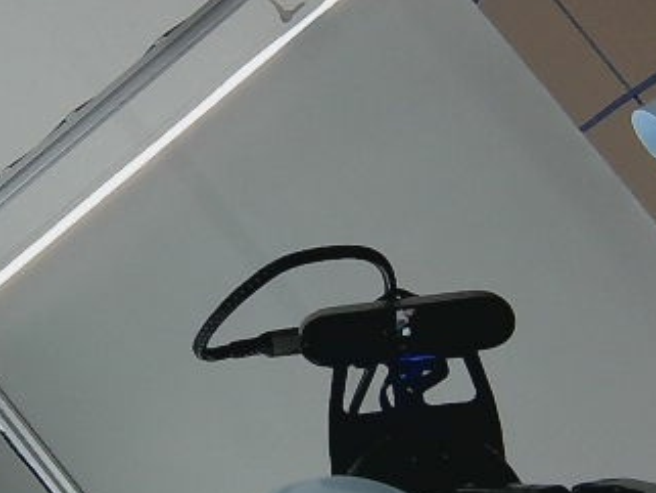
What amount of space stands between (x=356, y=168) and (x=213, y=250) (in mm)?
434

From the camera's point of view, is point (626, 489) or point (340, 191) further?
point (340, 191)

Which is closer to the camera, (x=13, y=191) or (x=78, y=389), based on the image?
(x=13, y=191)

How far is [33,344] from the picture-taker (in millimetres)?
2510

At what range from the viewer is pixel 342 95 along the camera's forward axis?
254.2 cm

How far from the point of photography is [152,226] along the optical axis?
252.2 cm

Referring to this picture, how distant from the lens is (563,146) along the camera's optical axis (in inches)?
99.98

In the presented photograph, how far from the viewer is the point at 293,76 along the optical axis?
2.542 m

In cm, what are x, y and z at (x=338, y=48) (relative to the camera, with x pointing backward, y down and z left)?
(-254.5, -51.6, -2.4)

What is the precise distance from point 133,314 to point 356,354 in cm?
220.4

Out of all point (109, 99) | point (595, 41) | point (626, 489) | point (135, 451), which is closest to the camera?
point (626, 489)

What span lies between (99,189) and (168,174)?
0.191m

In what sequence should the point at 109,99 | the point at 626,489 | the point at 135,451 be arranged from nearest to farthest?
the point at 626,489 → the point at 109,99 → the point at 135,451

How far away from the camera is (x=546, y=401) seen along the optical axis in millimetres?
2514

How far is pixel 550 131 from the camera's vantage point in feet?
8.335

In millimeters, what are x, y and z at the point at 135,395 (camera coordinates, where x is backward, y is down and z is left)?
(-2501, 399, 515)

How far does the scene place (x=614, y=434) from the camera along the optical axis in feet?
8.243

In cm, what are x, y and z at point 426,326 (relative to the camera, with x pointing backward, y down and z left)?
(-37.1, 3.1, -3.8)

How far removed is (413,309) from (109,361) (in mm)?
2241

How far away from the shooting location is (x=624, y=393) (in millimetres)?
2517

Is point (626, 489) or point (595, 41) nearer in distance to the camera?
point (626, 489)

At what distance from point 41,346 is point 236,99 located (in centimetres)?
84.2

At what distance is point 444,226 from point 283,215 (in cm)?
42.4
